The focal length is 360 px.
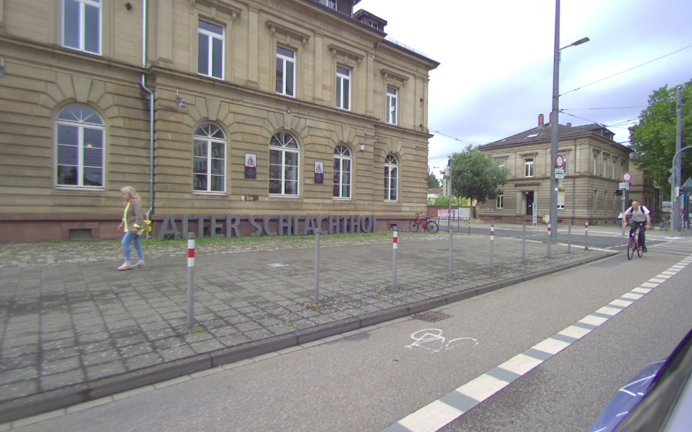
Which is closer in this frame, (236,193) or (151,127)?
(151,127)

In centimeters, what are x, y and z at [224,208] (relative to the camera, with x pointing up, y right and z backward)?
(28, -480, -1423)

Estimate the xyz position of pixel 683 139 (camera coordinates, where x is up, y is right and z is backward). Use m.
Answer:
(8.07, 36.94, -39.98)

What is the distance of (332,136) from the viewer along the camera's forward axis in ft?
57.4

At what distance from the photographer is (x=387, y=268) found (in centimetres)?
842

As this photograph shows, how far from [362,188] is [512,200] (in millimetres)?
34201

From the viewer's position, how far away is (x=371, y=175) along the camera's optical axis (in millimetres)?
19131

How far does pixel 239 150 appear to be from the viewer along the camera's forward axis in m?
14.5

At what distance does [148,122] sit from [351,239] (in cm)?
867

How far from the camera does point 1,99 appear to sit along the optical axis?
10.5 m

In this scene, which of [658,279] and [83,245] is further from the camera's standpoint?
[83,245]

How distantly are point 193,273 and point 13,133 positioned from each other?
27.5 ft

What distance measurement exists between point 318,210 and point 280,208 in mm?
2043

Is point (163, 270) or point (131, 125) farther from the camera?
point (131, 125)

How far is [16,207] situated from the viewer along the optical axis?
423 inches

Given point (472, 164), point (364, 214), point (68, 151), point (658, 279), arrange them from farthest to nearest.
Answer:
point (472, 164)
point (364, 214)
point (68, 151)
point (658, 279)

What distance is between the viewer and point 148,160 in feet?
42.2

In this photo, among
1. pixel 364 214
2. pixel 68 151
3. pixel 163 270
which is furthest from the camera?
pixel 364 214

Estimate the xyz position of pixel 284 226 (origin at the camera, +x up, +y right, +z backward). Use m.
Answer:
(-0.46, -2.73, -16.05)

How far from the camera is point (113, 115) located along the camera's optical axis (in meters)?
12.2

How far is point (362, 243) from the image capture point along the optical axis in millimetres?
13477

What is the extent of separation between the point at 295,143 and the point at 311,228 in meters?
3.98

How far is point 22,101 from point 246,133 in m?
6.96
